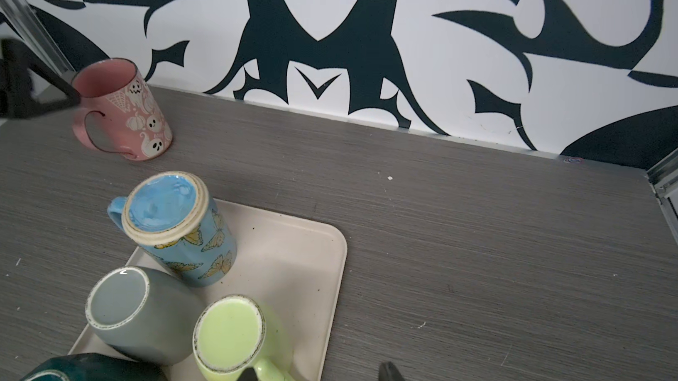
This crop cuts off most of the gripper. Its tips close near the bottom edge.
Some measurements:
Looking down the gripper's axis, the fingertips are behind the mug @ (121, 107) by 0.341 m.
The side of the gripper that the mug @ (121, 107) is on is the left.
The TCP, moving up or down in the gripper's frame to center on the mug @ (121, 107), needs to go 0.042 m up.
